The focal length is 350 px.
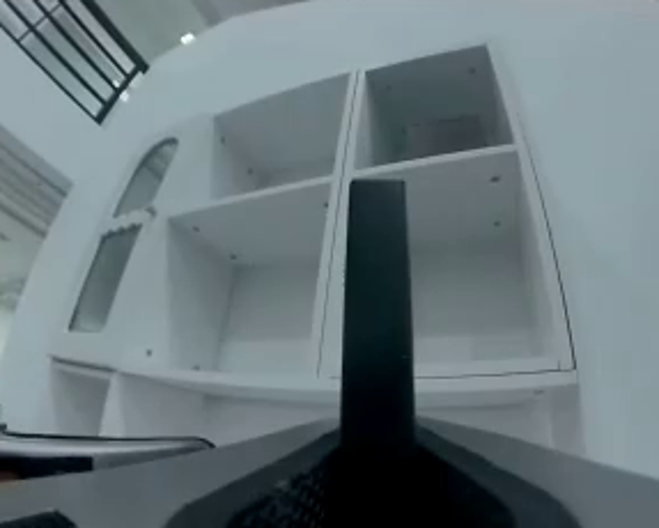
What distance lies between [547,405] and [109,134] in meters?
2.932

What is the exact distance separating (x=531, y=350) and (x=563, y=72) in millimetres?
888

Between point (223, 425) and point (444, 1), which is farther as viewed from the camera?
point (444, 1)

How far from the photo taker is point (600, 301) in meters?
0.546

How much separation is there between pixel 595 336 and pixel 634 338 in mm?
76

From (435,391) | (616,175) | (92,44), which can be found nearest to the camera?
(435,391)

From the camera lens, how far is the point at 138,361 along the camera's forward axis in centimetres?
68.3

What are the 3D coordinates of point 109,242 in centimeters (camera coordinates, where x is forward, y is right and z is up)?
(86.2, -58.4, 5.1)

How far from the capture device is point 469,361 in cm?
59.5

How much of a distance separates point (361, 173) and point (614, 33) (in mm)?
1183

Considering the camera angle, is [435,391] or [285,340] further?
[285,340]

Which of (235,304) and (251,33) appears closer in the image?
(235,304)

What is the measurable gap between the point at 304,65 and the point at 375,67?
88.2 centimetres

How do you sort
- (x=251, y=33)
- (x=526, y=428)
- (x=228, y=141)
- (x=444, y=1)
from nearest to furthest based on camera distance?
(x=526, y=428), (x=228, y=141), (x=444, y=1), (x=251, y=33)

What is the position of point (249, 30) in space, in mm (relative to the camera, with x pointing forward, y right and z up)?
(2152, -607, 1614)

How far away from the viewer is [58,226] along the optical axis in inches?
74.70

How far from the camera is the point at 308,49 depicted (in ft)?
5.018

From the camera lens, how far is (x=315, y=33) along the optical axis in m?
1.628

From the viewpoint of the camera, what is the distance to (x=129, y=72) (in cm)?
281.8

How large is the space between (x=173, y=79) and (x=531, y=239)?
8.688 feet

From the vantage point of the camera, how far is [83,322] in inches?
29.72

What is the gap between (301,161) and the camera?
41.23 inches

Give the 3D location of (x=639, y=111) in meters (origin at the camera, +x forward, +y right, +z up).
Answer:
(0.668, 0.829, 0.413)
